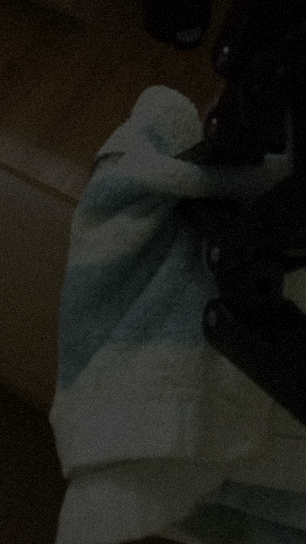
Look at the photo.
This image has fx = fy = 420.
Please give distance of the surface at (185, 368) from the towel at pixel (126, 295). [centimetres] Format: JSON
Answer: {"result_cm": 3.2}
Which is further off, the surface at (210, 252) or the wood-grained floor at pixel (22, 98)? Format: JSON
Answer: {"result": "wood-grained floor at pixel (22, 98)"}
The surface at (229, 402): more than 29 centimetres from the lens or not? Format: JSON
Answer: {"result": false}
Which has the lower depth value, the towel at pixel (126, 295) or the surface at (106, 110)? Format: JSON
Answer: {"result": "towel at pixel (126, 295)"}
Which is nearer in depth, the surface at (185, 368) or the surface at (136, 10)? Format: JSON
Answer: {"result": "surface at (185, 368)"}
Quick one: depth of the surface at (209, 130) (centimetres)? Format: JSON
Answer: {"result_cm": 12.9}
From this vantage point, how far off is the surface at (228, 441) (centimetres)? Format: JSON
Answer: {"result_cm": 13.9}
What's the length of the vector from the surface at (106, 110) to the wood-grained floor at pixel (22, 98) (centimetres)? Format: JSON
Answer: {"result_cm": 24.0}
